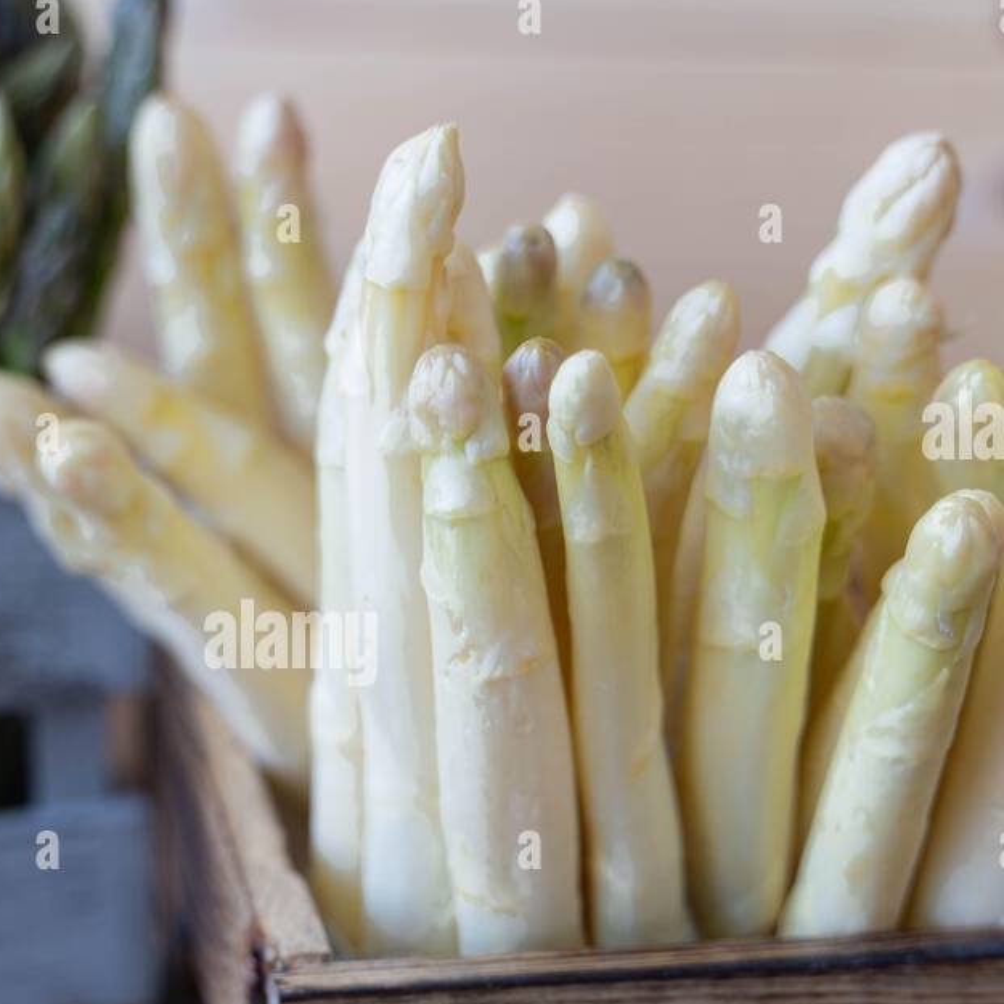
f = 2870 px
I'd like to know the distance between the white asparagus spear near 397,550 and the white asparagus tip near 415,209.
5.9 cm

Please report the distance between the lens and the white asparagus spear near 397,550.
50.5 cm

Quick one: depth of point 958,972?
50.3 cm

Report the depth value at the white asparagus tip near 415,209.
49.0 cm

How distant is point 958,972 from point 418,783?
10.0 cm

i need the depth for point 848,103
81.6 cm

